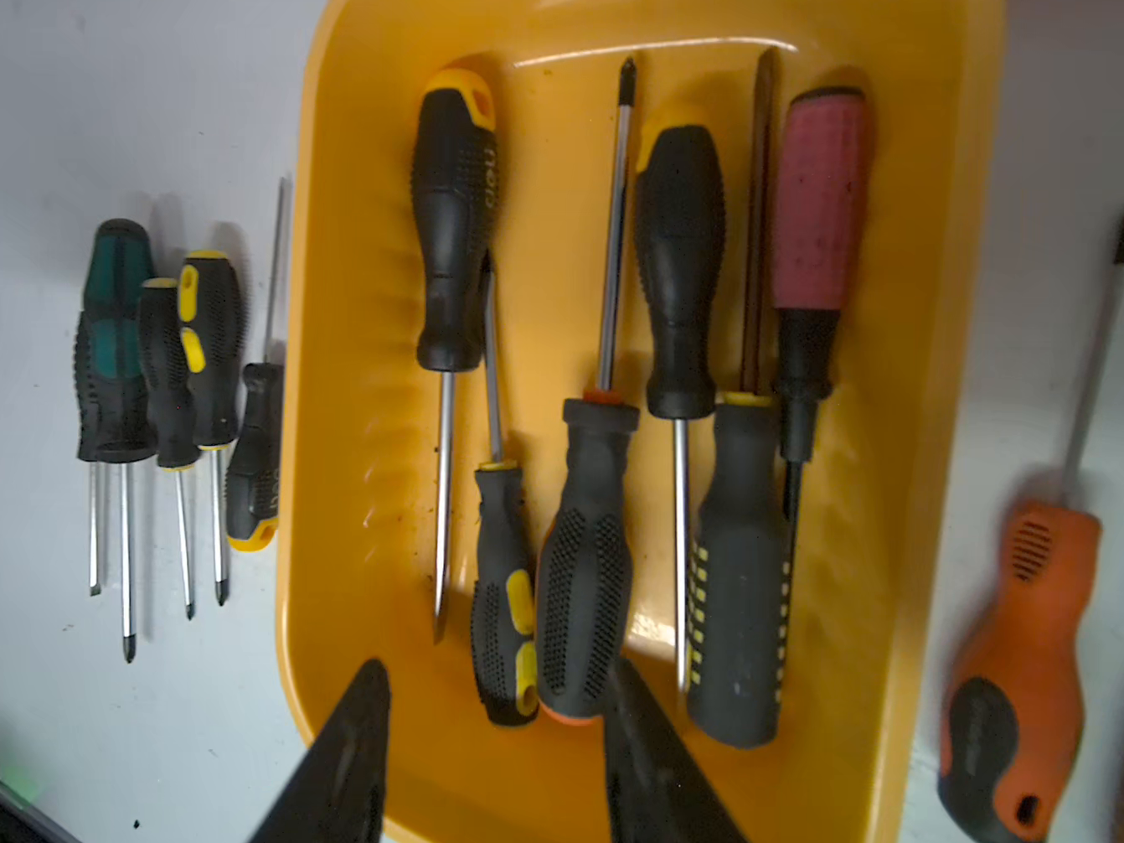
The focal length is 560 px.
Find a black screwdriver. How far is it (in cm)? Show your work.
Position in the image: (678, 179)
Opposite edges: (680, 106), (680, 693)
Size in the image = 693 − 106 = 587 px
Real size ≈ 17.1 cm
Depth = focal length × real size / size in the image = 560 × 17.1 / 587 = 16.3 cm
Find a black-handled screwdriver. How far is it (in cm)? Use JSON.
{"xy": [505, 602], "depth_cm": 18.8}
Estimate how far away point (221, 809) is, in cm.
28.1
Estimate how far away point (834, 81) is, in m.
0.162
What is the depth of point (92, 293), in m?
0.254
